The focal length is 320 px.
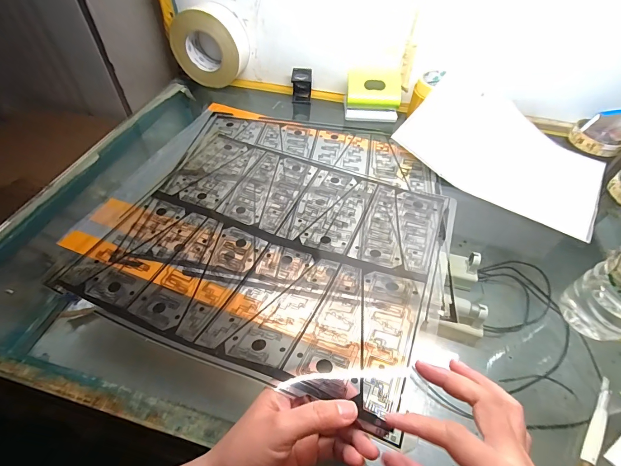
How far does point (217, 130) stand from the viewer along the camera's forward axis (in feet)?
1.893

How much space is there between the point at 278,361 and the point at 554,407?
441 mm

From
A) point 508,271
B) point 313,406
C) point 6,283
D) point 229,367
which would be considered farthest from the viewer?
point 508,271

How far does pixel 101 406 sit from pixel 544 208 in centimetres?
60.8

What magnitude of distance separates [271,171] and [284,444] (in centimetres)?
38.0

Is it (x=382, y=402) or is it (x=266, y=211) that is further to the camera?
(x=266, y=211)

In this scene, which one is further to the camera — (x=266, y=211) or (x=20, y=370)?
(x=266, y=211)

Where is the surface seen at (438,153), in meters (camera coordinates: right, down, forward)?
(0.207, -0.129, 0.519)

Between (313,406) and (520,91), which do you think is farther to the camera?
(520,91)

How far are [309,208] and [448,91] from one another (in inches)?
12.69

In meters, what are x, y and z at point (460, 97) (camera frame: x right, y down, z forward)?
(0.257, -0.232, 0.549)

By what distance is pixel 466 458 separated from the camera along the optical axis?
0.643 ft

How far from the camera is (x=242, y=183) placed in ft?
1.599

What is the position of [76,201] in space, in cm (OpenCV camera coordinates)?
(-38.5, -5.2, 51.8)

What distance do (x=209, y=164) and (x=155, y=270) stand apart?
206 mm

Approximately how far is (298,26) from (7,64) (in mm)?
991

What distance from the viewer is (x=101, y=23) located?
2.520 feet

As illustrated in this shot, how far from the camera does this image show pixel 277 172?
0.508 m

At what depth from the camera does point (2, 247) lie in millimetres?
416

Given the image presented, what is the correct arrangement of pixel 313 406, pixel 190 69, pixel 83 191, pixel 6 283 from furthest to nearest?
pixel 190 69, pixel 83 191, pixel 6 283, pixel 313 406

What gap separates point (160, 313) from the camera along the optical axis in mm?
344

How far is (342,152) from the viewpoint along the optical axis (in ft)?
1.791

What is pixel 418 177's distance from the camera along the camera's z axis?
51.0cm
